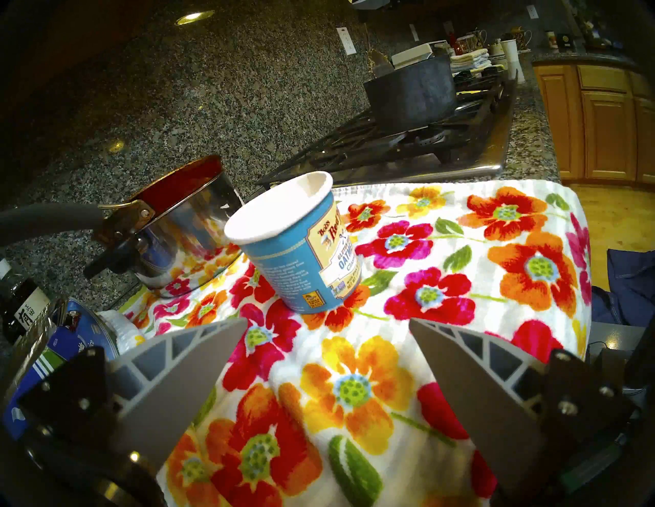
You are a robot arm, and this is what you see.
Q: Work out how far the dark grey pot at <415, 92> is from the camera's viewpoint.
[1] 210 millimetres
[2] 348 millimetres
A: 2
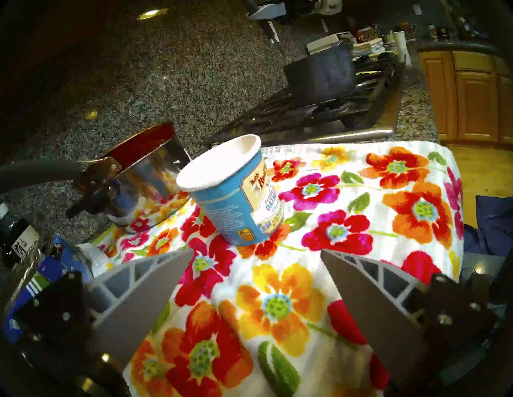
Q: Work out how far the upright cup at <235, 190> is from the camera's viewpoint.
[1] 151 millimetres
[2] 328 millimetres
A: 1
